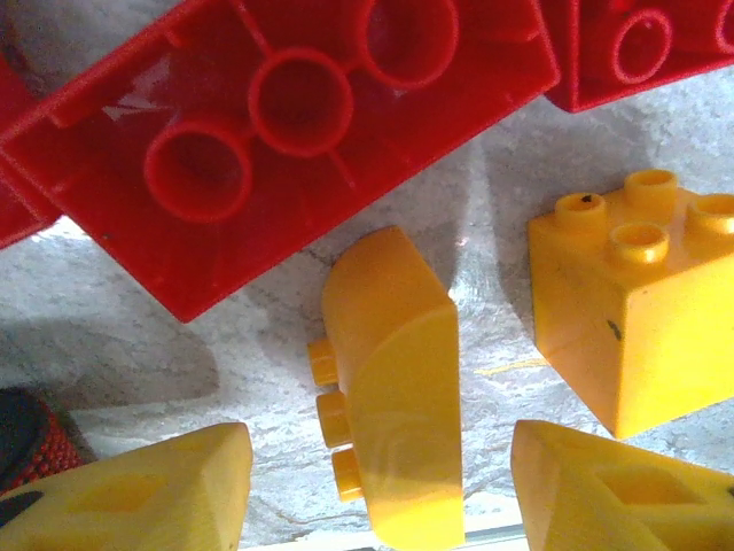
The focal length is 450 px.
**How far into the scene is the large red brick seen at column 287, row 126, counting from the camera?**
64mm

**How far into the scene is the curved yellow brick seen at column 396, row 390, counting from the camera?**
70mm

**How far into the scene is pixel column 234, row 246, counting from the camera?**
66mm

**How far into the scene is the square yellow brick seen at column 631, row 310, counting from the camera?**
73mm

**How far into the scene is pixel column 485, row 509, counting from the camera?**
149mm

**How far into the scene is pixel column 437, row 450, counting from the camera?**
79mm

